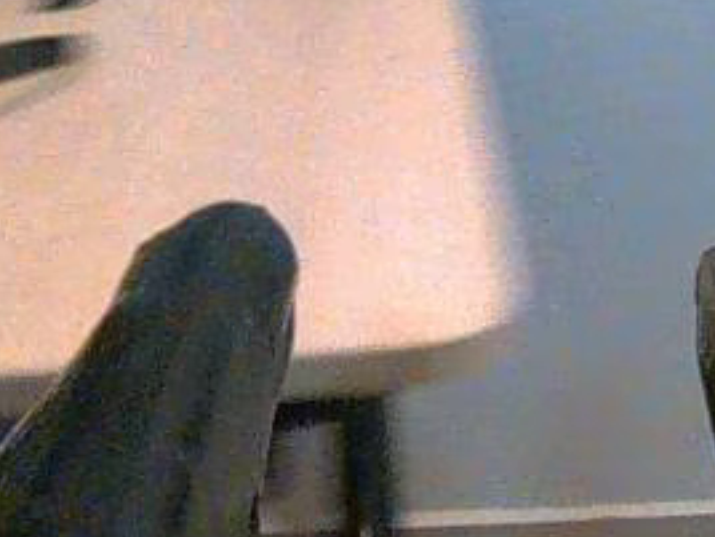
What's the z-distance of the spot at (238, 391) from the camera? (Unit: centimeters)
7.8 centimeters
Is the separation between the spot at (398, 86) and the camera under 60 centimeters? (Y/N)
Y
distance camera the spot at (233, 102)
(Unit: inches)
14.7 inches
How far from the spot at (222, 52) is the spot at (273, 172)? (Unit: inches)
3.6 inches
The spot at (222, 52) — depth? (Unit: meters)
0.409 meters
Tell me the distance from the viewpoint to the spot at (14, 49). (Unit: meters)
0.404 meters
